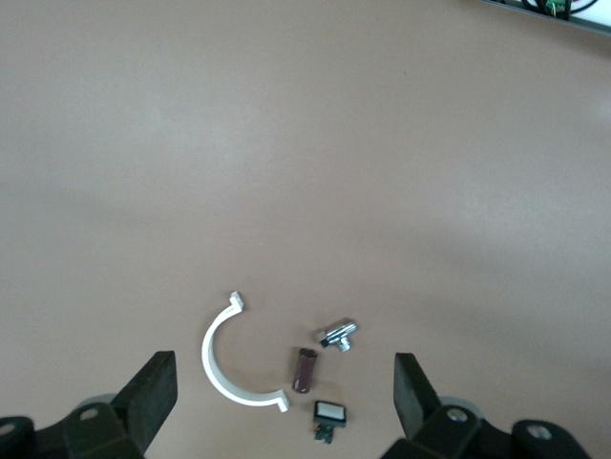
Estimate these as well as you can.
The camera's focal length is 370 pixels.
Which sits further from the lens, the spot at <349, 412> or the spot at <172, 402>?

spot at <349, 412>

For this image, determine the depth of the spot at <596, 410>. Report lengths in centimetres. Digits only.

57.7

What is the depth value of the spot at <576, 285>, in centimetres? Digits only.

55.1

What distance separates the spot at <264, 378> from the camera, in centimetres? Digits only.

58.7

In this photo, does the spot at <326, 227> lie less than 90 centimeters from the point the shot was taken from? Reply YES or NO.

YES

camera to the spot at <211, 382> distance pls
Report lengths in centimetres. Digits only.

59.1

